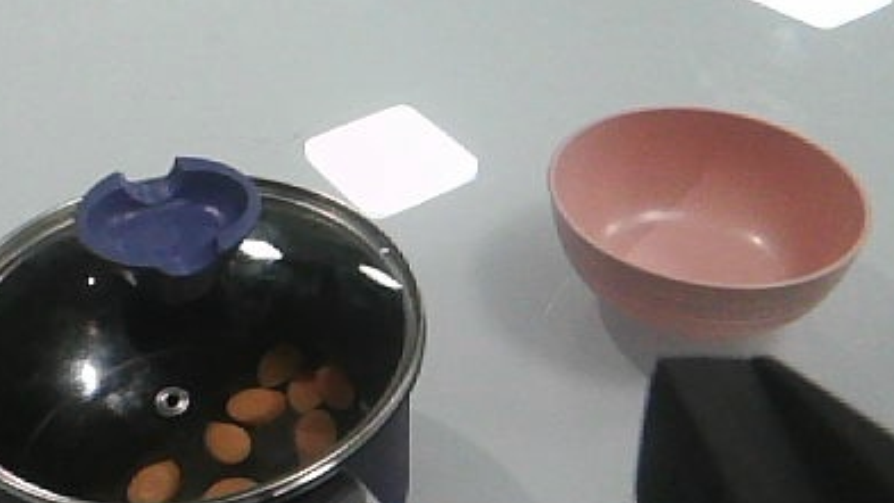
In the photo, is the pot located at (x=192, y=340) further right or further left than the pink bowl located at (x=708, y=221)?
A) right B) left
=> B
Is the 3 inches finger gap wide enough to fit the pink bowl located at (x=708, y=221)?
A) Yes B) No
=> B
From the pot located at (x=192, y=340), is the pink bowl located at (x=708, y=221) down or up in the frame?
A) up B) down
=> A
